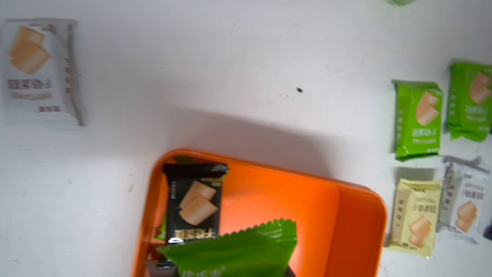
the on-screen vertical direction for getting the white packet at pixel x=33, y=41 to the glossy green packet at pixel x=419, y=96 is down
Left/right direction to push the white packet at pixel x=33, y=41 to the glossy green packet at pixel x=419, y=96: right.
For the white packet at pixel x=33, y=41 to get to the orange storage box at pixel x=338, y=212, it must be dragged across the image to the right.
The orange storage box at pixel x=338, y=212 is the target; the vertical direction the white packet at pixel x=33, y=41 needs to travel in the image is down.
